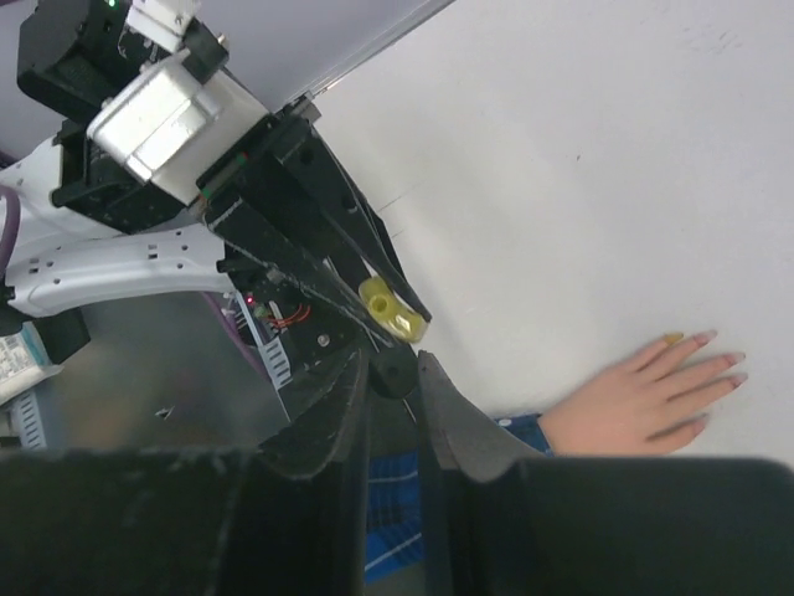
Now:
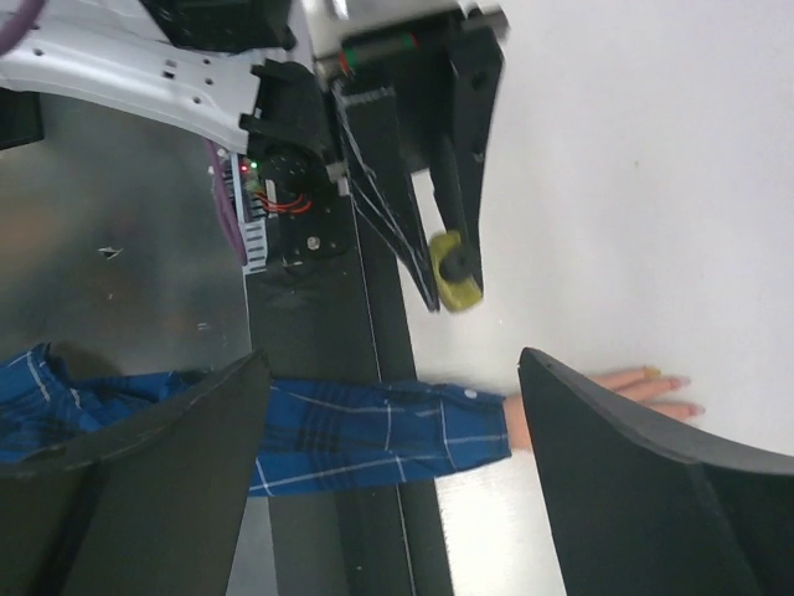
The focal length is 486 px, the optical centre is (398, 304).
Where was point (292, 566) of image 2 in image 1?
out of view
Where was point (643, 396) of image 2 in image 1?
[671, 365]
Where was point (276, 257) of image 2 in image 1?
[297, 365]
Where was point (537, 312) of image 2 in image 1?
[542, 323]
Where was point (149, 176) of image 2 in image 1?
[177, 337]
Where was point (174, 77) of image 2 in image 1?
[157, 256]
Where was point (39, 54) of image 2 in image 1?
[57, 281]
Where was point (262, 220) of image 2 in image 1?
[277, 337]
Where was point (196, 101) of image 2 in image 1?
[179, 266]
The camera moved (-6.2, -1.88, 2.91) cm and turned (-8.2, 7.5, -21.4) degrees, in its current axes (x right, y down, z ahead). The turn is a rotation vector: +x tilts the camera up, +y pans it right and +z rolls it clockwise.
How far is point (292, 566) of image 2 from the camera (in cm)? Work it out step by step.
In image 1: out of view, so can't triangulate
Depth ≈ 46.5 cm
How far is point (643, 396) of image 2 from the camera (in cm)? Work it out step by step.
In image 1: (671, 365)
Lens distortion: small
With the camera's turn undone = (671, 365) rotated by (8.2, -7.5, 21.4) degrees = (565, 372)
Disparity in x = 565 - 643 = -78 px
Pixels from centre = 565 - 398 = 167 px
Depth = (focal length * move right - pixels from centre * move ahead) / disparity = (486 * (-6.2) - 167 * 2.91) / (-78) = (-3013.2 - 485.97) / (-78) = -3499.17 / (-78) = 44.9 cm
